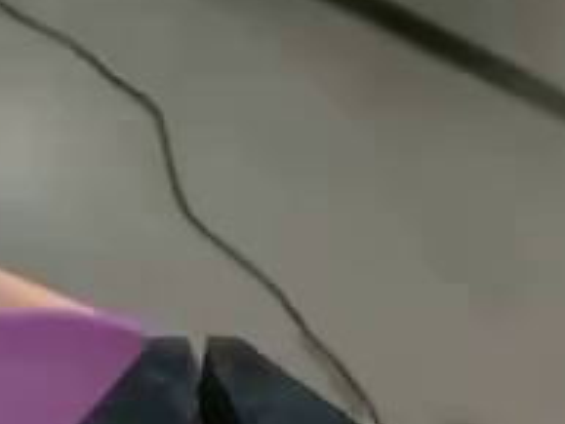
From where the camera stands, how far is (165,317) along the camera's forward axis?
4.206ft

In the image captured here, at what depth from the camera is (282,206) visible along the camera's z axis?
1.442 m

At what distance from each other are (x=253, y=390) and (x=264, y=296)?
127.6 cm

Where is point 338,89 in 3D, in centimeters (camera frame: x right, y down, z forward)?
(8.3, -20.0, 157.3)

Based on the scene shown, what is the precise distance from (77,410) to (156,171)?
1.127 meters

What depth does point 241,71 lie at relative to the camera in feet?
4.944

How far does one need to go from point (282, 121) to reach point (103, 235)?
367mm

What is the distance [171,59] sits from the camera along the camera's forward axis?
1.461 meters

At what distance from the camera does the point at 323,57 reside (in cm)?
159.0

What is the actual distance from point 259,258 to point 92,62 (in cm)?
38.3

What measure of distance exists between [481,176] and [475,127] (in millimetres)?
94

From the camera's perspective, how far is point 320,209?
1469mm

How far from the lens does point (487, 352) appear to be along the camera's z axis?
1494 millimetres

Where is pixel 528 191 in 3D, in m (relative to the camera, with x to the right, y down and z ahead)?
(0.398, -0.034, 1.658)

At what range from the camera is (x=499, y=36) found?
5.858 ft

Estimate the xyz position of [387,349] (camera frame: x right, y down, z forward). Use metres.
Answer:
(0.146, 0.200, 1.421)

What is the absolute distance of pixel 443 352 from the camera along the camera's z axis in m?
1.461
